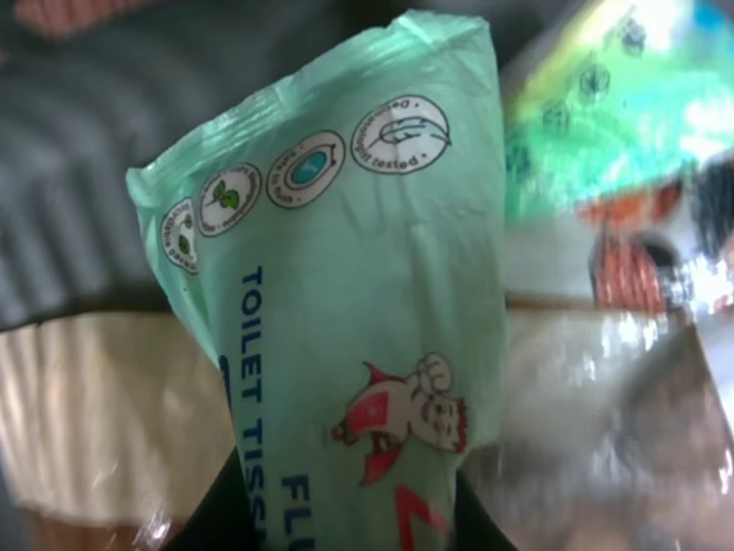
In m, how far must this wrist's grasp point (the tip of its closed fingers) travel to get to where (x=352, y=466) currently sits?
0.032

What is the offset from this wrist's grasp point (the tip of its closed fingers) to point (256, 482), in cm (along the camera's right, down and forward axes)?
(-0.9, -0.6, -2.8)

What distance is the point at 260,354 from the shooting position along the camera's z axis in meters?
0.072

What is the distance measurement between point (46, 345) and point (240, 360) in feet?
0.248

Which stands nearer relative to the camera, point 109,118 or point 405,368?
point 405,368

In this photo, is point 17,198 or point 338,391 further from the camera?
point 17,198

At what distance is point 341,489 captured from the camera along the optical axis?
0.208ft

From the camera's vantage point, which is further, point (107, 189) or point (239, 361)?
point (107, 189)

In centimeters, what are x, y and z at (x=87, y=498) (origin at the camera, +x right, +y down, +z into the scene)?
(-7.0, 5.6, 12.1)

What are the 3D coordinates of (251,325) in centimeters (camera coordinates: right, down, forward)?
(-1.7, 0.7, 7.4)

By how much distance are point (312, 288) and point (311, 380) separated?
0.013m

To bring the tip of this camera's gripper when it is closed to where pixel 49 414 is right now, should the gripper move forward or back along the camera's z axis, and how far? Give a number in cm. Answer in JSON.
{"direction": "forward", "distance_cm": 2.3}

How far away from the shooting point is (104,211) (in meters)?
0.116

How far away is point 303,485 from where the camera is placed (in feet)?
0.211

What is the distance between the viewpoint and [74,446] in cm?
11.9

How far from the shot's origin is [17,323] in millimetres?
121

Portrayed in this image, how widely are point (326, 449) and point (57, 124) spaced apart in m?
0.096

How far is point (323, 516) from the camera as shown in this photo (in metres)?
0.062

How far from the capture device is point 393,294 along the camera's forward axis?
7.1cm

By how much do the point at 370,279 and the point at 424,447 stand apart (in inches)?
0.94

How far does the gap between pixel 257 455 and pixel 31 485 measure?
0.304 feet

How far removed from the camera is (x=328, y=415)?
0.067 metres

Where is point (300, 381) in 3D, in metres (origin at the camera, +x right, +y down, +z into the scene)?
(-0.009, 0.015, 0.070)

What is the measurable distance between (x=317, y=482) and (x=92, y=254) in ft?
0.287
